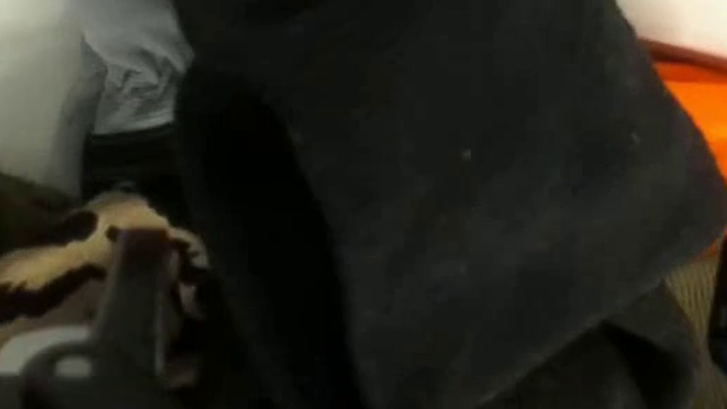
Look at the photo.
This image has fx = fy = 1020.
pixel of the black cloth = (457, 153)
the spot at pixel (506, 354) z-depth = 6.4 inches.
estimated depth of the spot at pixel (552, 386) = 7.7 inches.
